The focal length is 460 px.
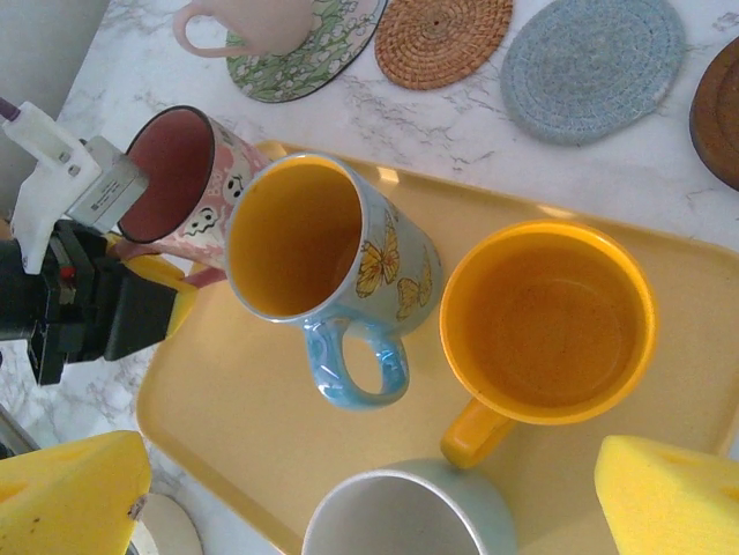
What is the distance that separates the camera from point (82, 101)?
561 mm

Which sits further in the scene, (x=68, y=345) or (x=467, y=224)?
(x=467, y=224)

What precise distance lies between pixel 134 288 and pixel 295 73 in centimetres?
24.6

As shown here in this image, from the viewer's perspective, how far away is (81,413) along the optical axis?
17.18 inches

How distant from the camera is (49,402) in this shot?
1.514 feet

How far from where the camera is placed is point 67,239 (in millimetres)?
263

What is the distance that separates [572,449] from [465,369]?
0.10 metres

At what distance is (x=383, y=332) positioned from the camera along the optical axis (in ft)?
0.88

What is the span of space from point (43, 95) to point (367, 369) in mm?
607

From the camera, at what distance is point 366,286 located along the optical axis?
0.21m

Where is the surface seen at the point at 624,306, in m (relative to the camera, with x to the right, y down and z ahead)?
(0.129, 0.013, 0.229)

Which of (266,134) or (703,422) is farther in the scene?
(266,134)

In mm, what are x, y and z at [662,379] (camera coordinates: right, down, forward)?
(152, 51, 234)

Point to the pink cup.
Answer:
(191,186)

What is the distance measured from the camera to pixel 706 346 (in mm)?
229

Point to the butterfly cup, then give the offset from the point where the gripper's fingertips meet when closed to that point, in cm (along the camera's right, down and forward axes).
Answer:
(312, 243), offset (-3.8, -6.1, 20.3)

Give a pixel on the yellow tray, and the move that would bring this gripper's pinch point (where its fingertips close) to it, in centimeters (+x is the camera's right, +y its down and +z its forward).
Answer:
(289, 438), offset (-5.8, 7.7, 23.3)

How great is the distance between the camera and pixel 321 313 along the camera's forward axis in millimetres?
206

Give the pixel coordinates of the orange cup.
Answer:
(550,324)

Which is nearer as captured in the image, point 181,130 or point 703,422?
point 703,422

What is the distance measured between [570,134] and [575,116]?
0.49 inches
